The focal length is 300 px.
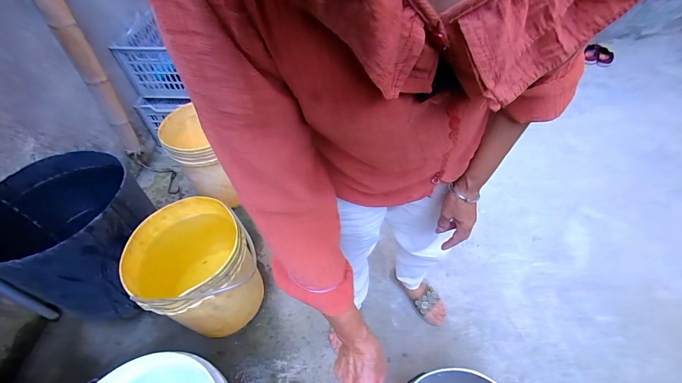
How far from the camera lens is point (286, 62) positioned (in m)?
0.215

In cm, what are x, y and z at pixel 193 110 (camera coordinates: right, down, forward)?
(-62.8, -34.3, 127.0)

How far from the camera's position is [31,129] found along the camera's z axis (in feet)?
3.139

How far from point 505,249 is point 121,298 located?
1334 mm

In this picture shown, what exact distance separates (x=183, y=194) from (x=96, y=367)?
69.7 centimetres

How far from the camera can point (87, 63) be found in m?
1.076

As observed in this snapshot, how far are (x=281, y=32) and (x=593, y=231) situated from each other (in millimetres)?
1524

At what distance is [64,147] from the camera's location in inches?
42.07

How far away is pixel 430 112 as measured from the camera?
0.984ft

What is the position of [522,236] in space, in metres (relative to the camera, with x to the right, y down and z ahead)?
(0.741, 0.183, 1.222)

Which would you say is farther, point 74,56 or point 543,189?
point 543,189

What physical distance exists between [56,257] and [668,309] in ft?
5.884

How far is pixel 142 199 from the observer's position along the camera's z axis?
2.797 feet

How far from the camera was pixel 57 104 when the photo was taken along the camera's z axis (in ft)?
3.439

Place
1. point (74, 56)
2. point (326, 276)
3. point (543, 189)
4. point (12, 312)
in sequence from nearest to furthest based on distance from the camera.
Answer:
point (326, 276), point (12, 312), point (74, 56), point (543, 189)

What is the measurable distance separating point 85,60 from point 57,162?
1.515 ft

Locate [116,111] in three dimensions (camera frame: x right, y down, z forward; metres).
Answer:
(-0.944, -0.339, 1.261)

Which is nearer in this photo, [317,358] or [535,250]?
[317,358]

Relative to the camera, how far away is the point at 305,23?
0.199 meters

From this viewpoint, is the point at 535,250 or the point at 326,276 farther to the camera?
the point at 535,250

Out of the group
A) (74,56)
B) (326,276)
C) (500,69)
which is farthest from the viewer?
(74,56)

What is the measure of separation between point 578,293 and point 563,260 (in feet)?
0.396

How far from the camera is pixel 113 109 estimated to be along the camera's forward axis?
4.100 feet
